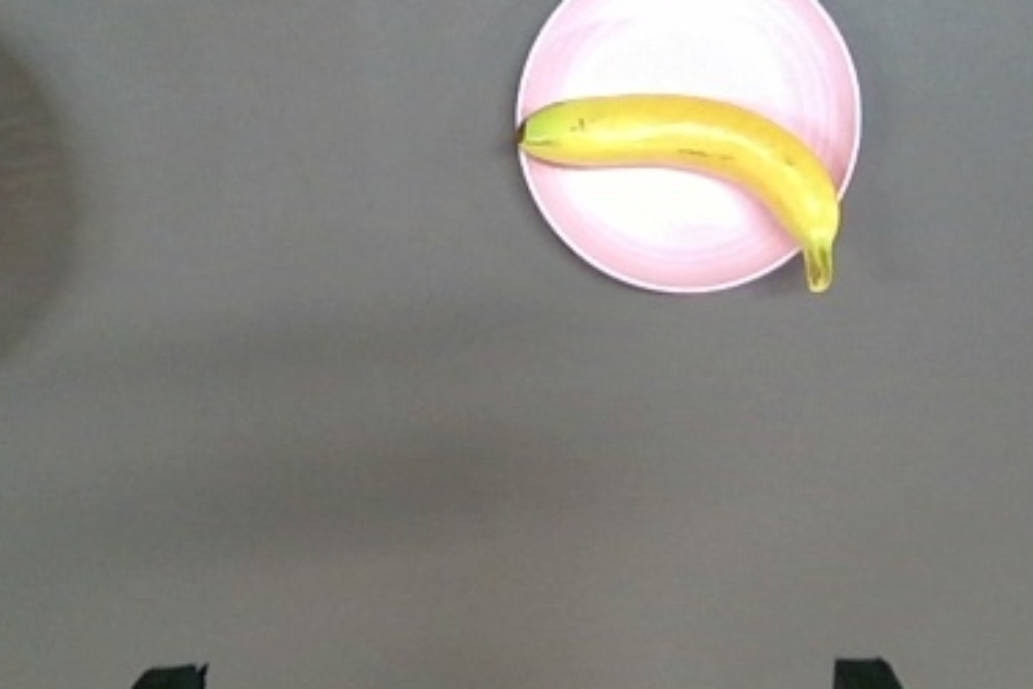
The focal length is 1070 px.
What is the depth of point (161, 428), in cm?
66.9
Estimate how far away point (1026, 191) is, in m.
0.64
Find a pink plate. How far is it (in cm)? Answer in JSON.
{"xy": [703, 20], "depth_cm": 62.1}
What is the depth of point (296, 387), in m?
0.66
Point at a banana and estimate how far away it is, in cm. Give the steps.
Position in the image: (703, 136)
Endpoints: (569, 99), (835, 225)
Apparent span = √((835 − 569)² + (225 − 99)²) = 294 px
Physical span ≈ 16.6 cm
Depth = focal length × physical span ÷ apparent span = 1070 × 16.6 ÷ 294 = 60.4 cm
